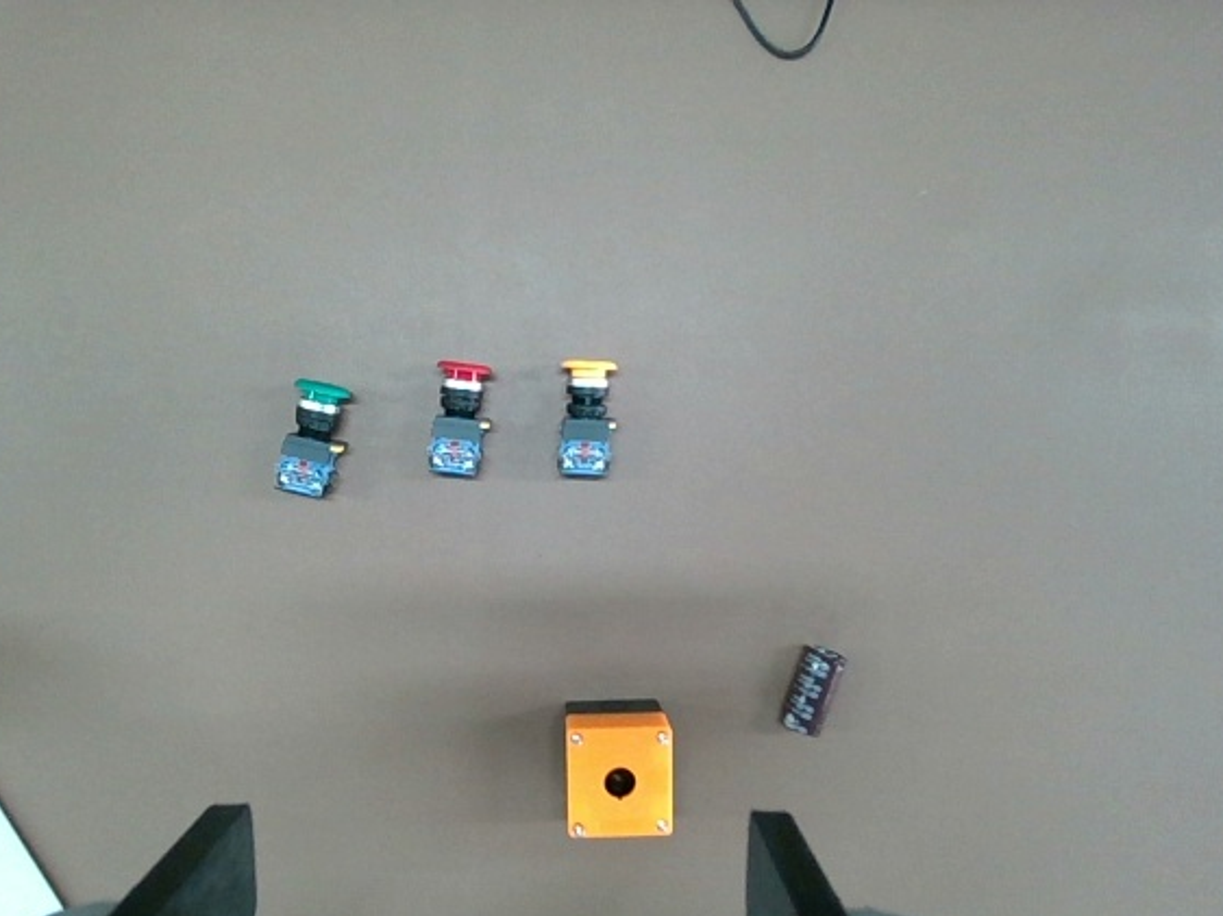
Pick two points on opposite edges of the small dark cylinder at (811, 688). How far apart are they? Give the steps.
Real span: about 6.6 cm
Endpoints: (795, 733), (826, 649)
Apparent span = sqrt((826 - 795)^2 + (733 - 649)^2) = 90 px
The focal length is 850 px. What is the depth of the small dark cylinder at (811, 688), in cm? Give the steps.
Depth = focal length * real span / apparent span = 850 * 6.6 / 90 = 62.3 cm
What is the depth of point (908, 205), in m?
0.598
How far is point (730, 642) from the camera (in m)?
0.632
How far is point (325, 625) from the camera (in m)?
0.624
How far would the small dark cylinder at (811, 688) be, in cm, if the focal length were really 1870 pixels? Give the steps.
Depth = focal length * real span / apparent span = 1870 * 6.6 / 90 = 137.1 cm
